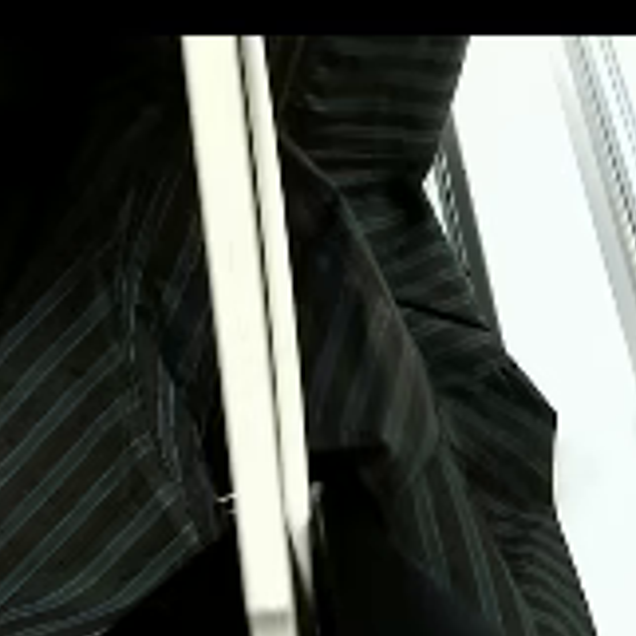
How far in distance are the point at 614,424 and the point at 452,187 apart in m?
0.12

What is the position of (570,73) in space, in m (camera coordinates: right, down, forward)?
(0.122, -0.118, 0.474)

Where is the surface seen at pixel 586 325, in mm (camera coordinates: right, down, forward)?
(115, 4, 413)

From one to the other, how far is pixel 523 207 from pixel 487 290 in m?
0.05

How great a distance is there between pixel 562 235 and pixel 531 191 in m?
0.02

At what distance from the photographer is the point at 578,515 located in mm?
372

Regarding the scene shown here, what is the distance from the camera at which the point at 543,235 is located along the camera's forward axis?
42.7 centimetres

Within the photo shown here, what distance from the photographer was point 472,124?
0.44m

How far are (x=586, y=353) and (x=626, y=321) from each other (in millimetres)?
28

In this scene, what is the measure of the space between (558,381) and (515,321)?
0.03m

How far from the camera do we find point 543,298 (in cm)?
41.3

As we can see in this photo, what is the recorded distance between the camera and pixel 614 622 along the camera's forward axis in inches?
14.08

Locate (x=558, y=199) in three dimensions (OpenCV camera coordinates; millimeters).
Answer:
(109, -53, 439)

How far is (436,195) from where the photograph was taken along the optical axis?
41.9cm

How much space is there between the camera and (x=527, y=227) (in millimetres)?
427

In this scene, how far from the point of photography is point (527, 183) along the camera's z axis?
1.435ft

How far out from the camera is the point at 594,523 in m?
0.37
